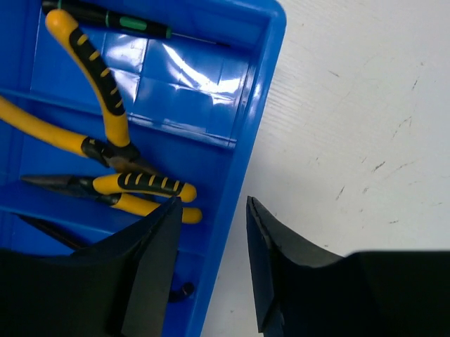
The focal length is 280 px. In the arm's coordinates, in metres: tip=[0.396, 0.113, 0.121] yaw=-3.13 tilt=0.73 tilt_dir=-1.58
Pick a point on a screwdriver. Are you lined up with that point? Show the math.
Screwdriver: at (86, 13)
Spot straight below the gripper: (216, 172)
Gap right in the image ≈ -0.100 m
Gap up in the image ≈ 0.127 m
Image right, in the arm's axes = (cos(yaw), sin(yaw)) = (cos(-3.13), sin(-3.13)) = (-1.000, -0.012)
Image up, in the arm's axes = (-sin(yaw), cos(yaw)) = (0.012, -1.000)
Move = gap right × image right + gap up × image up = -0.100 × (-1.000, -0.012) + 0.127 × (0.012, -1.000) = (0.102, -0.126) m
Goal = tip + move = (0.396, 0.113) + (0.102, -0.126) = (0.498, -0.013) m
Distance to move = √(0.102² + (-0.126)²) = 0.162 m
Lined up (within 0.02 m)? 0.162 ≥ 0.02, so no
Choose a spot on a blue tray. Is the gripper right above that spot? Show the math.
Blue tray: at (194, 95)
Spot straight below the gripper: (216, 172)
Gap right in the image ≈ -0.019 m
Gap up in the image ≈ 0.069 m
Image right, in the arm's axes = (cos(yaw), sin(yaw)) = (cos(-3.13), sin(-3.13)) = (-1.000, -0.012)
Image up, in the arm's axes = (-sin(yaw), cos(yaw)) = (0.012, -1.000)
Move = gap right × image right + gap up × image up = -0.019 × (-1.000, -0.012) + 0.069 × (0.012, -1.000) = (0.020, -0.069) m
Goal = tip + move = (0.396, 0.113) + (0.020, -0.069) = (0.416, 0.044) m
Distance to move = √(0.020² + (-0.069)²) = 0.072 m
Lined up (within 0.02 m)? 0.072 ≥ 0.02, so no
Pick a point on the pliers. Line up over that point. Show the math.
Pliers: at (117, 154)
Spot straight below the gripper: (216, 172)
Gap right in the image ≈ -0.069 m
Gap up in the image ≈ 0.022 m
Image right, in the arm's axes = (cos(yaw), sin(yaw)) = (cos(-3.13), sin(-3.13)) = (-1.000, -0.012)
Image up, in the arm's axes = (-sin(yaw), cos(yaw)) = (0.012, -1.000)
Move = gap right × image right + gap up × image up = -0.069 × (-1.000, -0.012) + 0.022 × (0.012, -1.000) = (0.069, -0.021) m
Goal = tip + move = (0.396, 0.113) + (0.069, -0.021) = (0.465, 0.092) m
Distance to move = √(0.069² + (-0.021)²) = 0.072 m
Lined up already (within 0.02 m)? 0.072 ≥ 0.02, so no
